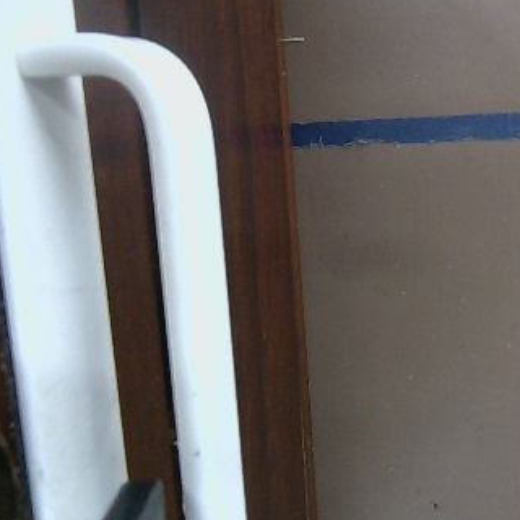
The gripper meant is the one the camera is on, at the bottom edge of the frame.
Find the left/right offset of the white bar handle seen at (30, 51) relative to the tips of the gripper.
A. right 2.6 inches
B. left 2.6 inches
B.
